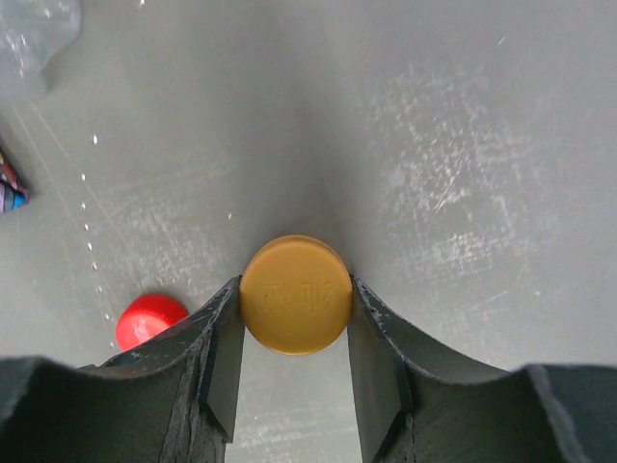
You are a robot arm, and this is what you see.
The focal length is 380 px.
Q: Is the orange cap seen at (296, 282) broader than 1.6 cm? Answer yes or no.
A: yes
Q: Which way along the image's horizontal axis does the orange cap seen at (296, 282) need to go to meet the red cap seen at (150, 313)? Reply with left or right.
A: left
